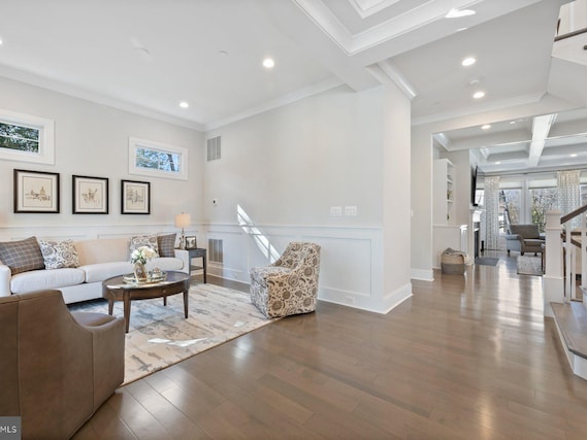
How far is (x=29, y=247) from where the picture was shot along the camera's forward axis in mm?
3488

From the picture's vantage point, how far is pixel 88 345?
1542 millimetres

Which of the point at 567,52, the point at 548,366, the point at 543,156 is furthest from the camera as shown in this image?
the point at 543,156

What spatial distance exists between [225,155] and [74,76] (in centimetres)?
255

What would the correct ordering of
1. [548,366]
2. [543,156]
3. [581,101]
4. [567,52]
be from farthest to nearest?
[543,156] → [581,101] → [567,52] → [548,366]

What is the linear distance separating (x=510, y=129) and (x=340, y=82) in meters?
4.65

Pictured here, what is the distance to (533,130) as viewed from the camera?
18.7 feet

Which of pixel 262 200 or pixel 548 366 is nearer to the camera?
pixel 548 366

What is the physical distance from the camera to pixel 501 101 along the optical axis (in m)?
4.70

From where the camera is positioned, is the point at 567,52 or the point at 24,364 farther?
the point at 567,52

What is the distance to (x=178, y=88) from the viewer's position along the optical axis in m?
4.26

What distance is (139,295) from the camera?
9.28 feet

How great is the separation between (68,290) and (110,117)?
2.90 m

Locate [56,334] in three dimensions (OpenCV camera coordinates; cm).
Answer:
(-118, 57, 133)

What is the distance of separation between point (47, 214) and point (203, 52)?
3282 millimetres

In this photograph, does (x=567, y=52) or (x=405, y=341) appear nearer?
(x=405, y=341)

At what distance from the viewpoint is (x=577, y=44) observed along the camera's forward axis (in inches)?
129

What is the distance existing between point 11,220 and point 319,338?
4.39 m

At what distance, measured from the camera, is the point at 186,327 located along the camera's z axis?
3.03 metres

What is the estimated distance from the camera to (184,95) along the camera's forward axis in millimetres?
4518

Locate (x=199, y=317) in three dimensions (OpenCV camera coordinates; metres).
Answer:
(-1.13, 1.17, 3.31)

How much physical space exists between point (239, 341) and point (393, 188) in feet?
9.08

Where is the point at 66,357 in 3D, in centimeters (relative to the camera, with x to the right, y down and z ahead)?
(-117, 71, 138)
